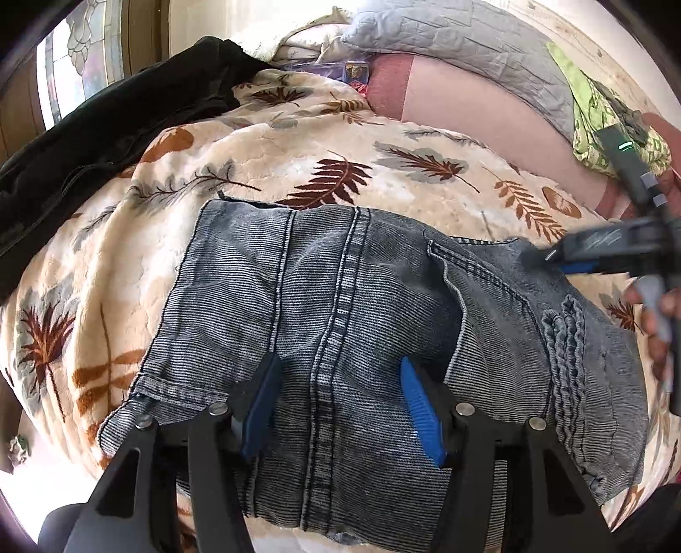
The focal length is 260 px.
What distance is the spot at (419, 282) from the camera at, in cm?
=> 14.6
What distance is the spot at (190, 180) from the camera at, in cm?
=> 21.0
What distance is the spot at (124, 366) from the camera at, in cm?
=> 10.9
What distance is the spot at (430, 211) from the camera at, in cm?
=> 23.9
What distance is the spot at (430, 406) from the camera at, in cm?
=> 8.0
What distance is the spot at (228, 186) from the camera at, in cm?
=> 21.1
